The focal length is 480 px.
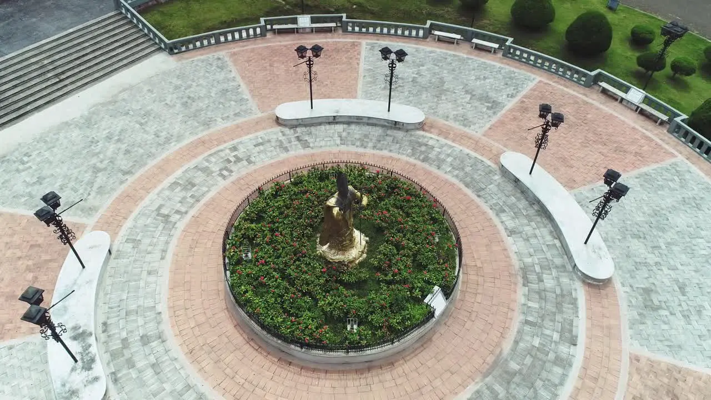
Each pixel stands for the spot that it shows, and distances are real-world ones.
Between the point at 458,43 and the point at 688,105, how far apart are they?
1643 cm

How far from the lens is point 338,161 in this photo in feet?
86.0

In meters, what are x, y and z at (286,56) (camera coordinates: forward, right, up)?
(34.41, -4.91, 10.19)

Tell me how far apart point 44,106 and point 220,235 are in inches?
617

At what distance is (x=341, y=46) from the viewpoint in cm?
3541

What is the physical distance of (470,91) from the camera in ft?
104

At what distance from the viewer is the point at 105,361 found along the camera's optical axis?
1861cm

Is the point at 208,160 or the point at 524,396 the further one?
the point at 208,160

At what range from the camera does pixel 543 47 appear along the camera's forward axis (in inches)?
1480

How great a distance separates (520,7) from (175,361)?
34659 mm

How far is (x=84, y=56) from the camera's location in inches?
1271

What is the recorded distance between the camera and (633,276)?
22.0m

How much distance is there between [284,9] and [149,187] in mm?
21780

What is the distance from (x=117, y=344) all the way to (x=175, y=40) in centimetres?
2230

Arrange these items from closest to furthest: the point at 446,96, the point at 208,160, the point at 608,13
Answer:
the point at 208,160 → the point at 446,96 → the point at 608,13

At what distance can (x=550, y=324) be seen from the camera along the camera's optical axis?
2012 centimetres

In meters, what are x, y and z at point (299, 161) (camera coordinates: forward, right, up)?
(26.77, -3.08, 2.13)

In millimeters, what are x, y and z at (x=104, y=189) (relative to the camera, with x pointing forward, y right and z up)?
(24922, -12897, 528)

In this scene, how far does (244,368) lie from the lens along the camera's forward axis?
61.1ft

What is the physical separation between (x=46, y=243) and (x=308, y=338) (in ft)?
44.4

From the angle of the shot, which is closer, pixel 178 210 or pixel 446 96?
pixel 178 210

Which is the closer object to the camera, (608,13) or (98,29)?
(98,29)

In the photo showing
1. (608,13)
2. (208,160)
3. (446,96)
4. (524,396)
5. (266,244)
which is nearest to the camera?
(524,396)
